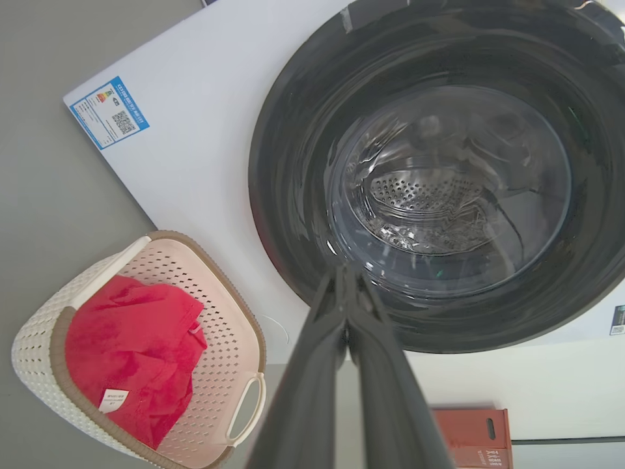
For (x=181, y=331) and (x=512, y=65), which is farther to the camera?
(x=181, y=331)

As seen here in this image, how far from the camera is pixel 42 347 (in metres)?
0.303

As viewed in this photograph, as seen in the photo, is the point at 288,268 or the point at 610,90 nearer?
the point at 610,90

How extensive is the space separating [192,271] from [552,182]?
1.735 ft

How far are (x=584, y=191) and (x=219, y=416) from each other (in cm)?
59.7

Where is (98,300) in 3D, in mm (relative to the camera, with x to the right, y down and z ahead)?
(-260, 81, 414)

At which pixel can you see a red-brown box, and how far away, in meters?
(474, 437), 1.408 meters

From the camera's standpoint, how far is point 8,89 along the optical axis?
42.8cm

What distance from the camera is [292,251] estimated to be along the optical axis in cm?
49.2

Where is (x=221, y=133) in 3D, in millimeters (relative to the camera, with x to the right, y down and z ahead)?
(-115, -128, 428)

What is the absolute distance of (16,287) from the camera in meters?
0.386

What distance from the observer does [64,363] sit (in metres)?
0.293

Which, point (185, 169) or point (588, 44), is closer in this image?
point (588, 44)

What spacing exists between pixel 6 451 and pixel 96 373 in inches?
4.26

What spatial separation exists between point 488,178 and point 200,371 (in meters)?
0.555

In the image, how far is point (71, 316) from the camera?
312 mm

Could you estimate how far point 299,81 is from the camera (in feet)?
1.165

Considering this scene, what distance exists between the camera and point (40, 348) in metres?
0.307
